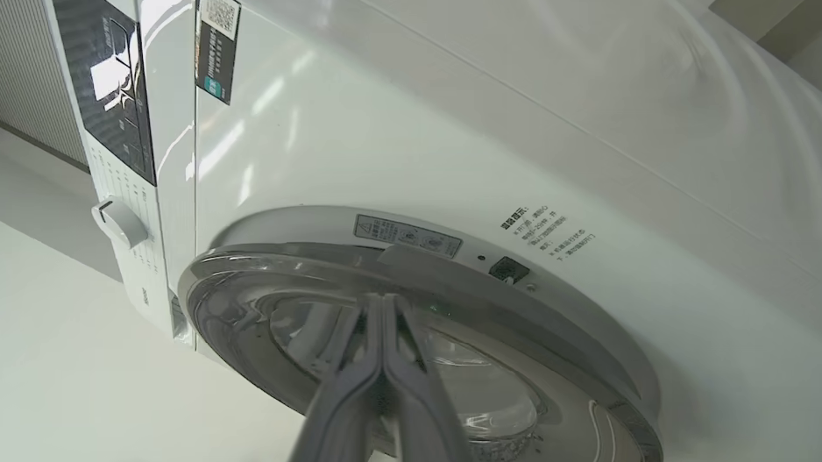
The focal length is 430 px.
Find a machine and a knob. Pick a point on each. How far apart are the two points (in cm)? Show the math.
Machine: pixel (415, 111), depth: about 23.6 cm
Knob: pixel (119, 223), depth: about 44.0 cm
Offset across the image: about 29.1 cm
Depth offset = 44.0 - 23.6 = 20.4 cm
Distance = sqrt(offset across the image^2 + depth offset^2) = sqrt(29.1^2 + 20.4^2) = 35.5 cm
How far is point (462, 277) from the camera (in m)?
0.271
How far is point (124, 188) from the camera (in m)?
0.421
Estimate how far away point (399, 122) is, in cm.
24.4
